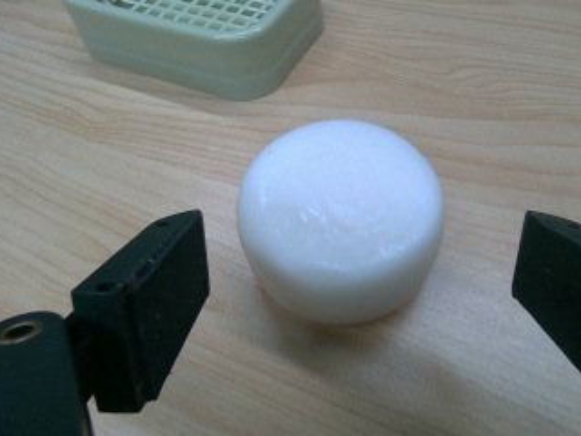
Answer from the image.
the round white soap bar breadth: 0.060 m
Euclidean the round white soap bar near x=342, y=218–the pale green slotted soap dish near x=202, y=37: 0.117 m
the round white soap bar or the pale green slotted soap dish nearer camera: The round white soap bar
